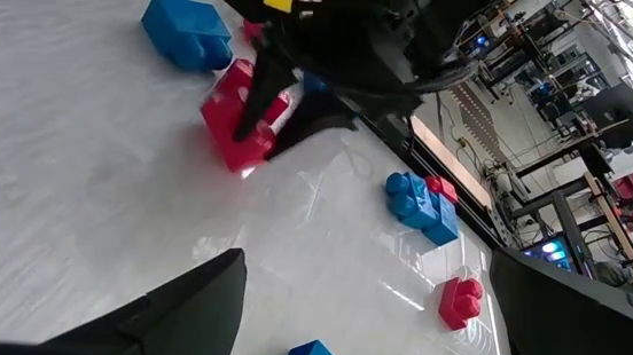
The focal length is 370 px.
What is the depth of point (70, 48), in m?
0.268
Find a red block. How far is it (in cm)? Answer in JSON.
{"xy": [439, 184], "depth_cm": 54.2}
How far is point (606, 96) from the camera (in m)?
3.514
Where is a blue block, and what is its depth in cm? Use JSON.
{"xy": [185, 26], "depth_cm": 31.2}
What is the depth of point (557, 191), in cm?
345.7
